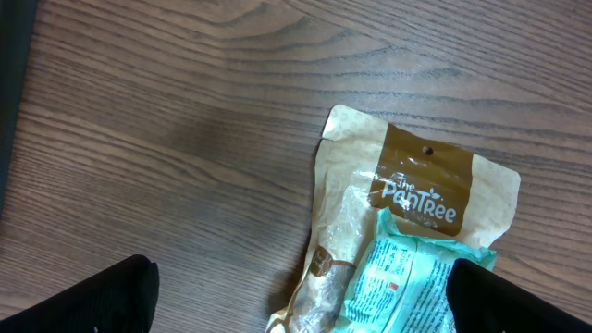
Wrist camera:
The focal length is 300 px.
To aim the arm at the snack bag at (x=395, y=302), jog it 0.066 m right and 0.095 m down.
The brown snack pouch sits 0.135 m from the gripper's fingertips.
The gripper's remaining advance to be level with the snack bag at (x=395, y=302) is 0.068 m.
